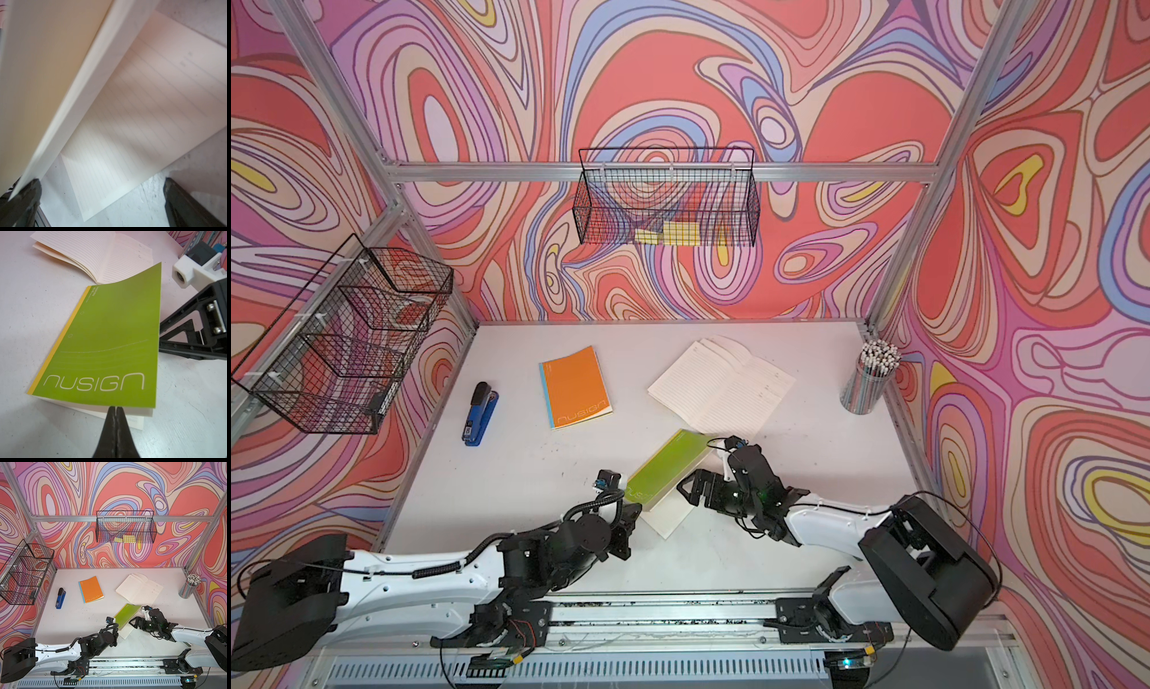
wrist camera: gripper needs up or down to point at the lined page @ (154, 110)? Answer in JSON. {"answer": "up"}
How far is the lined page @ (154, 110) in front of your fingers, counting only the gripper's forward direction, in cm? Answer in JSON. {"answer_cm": 3.4}
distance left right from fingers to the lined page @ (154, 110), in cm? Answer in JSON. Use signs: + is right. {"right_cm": 4.1}
